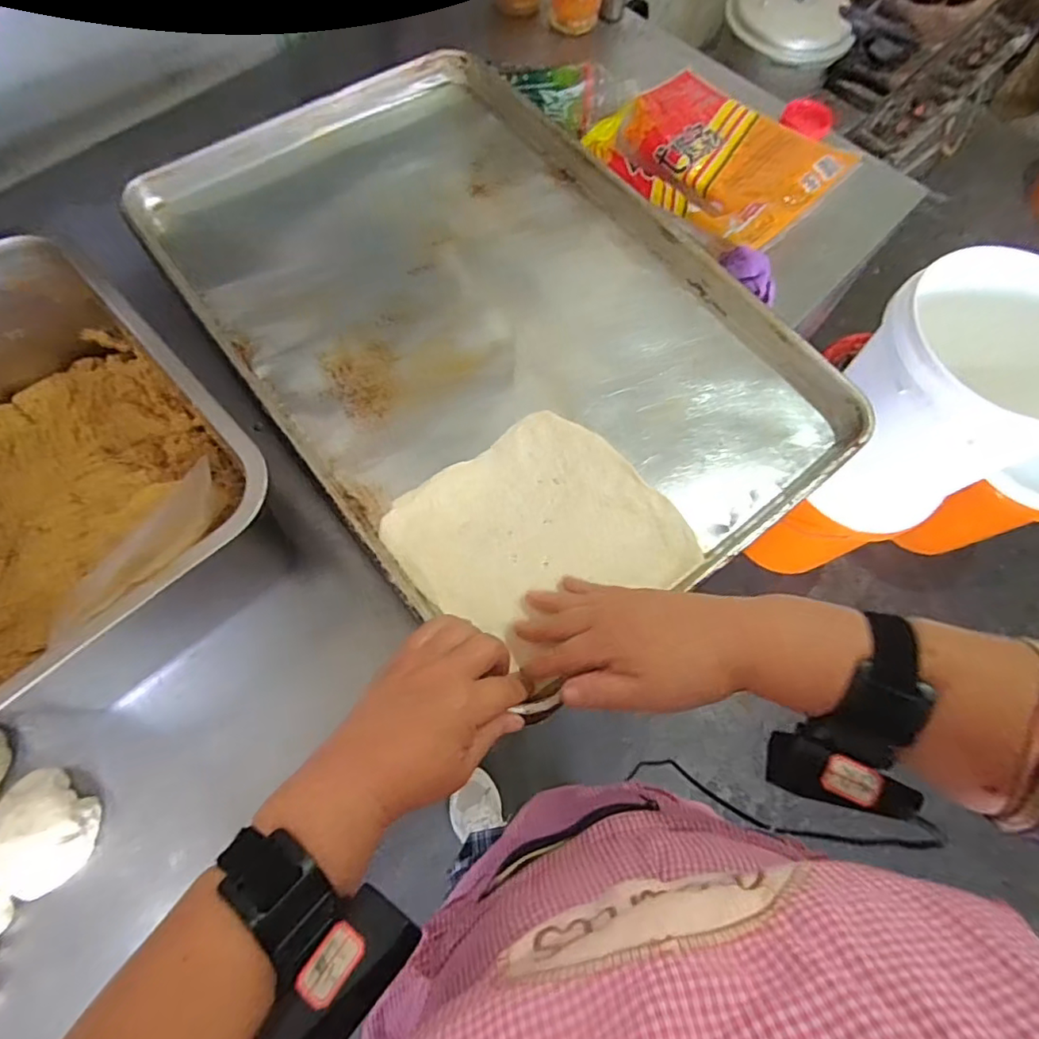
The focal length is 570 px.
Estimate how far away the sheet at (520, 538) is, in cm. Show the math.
Endpoints: (433, 606), (639, 474)
Actual span ≈ 18.9 cm
Apparent span = √((639 - 433)² + (606 - 474)²) = 245 px
Depth = focal length · actual span / apparent span = 570 · 18.9 / 245 = 44.0 cm
